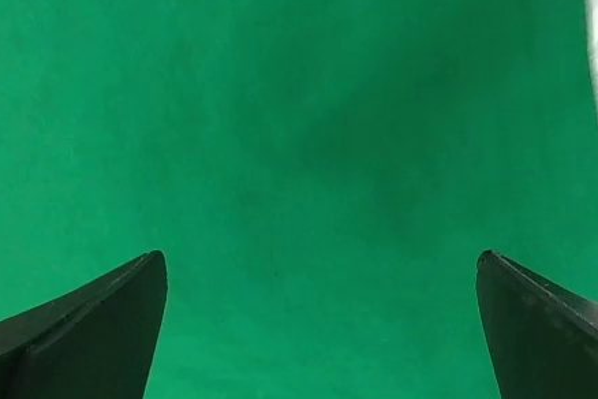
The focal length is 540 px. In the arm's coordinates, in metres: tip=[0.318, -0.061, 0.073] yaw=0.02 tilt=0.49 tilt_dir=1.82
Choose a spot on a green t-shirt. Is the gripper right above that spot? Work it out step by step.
Green t-shirt: at (219, 69)
Where the gripper would land: (341, 184)
Error right in the picture ≈ -0.044 m
Error up in the picture ≈ 0.043 m
Picture right, in the arm's axes = (cos(yaw), sin(yaw)) = (cos(0.02), sin(0.02)) = (1.000, 0.020)
Picture up, in the arm's axes = (-sin(yaw), cos(yaw)) = (-0.020, 1.000)
Move = error right × picture right + error up × picture up = -0.044 × (1.000, 0.020) + 0.043 × (-0.020, 1.000) = (-0.045, 0.042) m
Target = tip + move = (0.318, -0.061) + (-0.045, 0.042) = (0.273, -0.019) m
Distance to move = √((-0.045)² + 0.042²) = 0.062 m
Lined up (within 0.02 m)? 0.062 ≥ 0.02, so no
